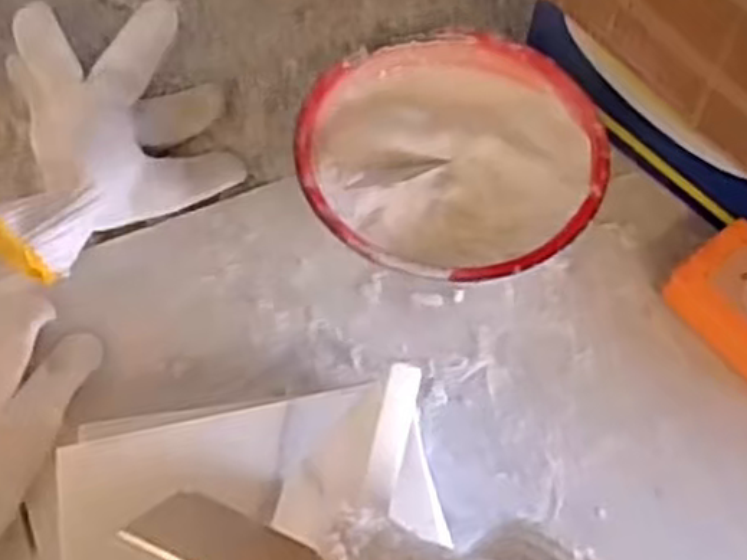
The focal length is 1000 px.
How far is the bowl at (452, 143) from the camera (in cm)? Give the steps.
Edge pixels: (293, 159), (610, 159)
Real span ≈ 17.9 cm
Span in pixels = 610 - 293 = 317 px
Depth = focal length * real span / span in pixels = 1000 * 17.9 / 317 = 56.5 cm
